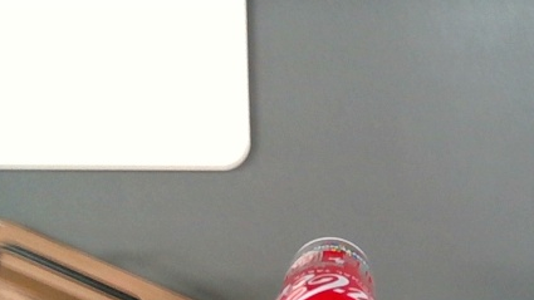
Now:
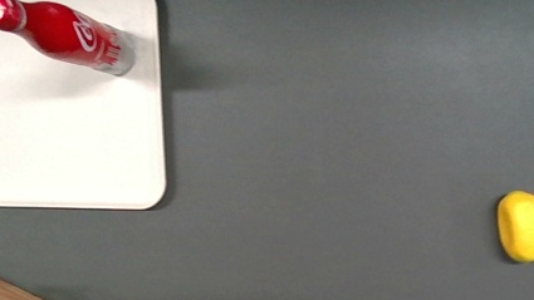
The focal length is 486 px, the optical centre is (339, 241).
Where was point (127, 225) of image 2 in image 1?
[204, 184]
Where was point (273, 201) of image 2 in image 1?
[359, 157]
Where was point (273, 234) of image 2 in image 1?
[358, 190]
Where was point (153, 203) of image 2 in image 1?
[236, 165]
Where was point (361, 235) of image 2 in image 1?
[447, 190]
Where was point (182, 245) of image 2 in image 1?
[263, 204]
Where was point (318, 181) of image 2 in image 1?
[406, 135]
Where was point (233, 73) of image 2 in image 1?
[320, 23]
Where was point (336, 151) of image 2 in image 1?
[424, 104]
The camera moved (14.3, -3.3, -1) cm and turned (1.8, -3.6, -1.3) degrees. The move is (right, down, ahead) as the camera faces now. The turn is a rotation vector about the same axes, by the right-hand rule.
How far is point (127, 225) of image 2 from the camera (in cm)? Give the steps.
Same point in image 1: (204, 184)
Lens distortion: small
Corrected for the turn = (204, 184) rotated by (-1.8, 3.6, 1.3) degrees = (238, 198)
Parallax in x = 238 − 127 = 111 px
Pixels from centre = 238 − 339 = -101 px
Depth = (focal length × move right − pixels from centre × move ahead) ÷ parallax = (486 × 14.3 − (-101) × (-1)) ÷ 111 = (6949.8 − 101) ÷ 111 = 6848.8 ÷ 111 = 61.7 cm
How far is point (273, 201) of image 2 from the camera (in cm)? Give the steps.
Same point in image 1: (359, 157)
Lens distortion: small
Corrected for the turn = (359, 157) rotated by (-1.8, 3.6, 1.3) degrees = (391, 173)
Parallax in x = 391 − 273 = 118 px
Pixels from centre = 391 − 339 = 52 px
Depth = (focal length × move right − pixels from centre × move ahead) ÷ parallax = (486 × 14.3 − 52 × (-1)) ÷ 118 = (6949.8 − (-52)) ÷ 118 = 7001.8 ÷ 118 = 59.3 cm
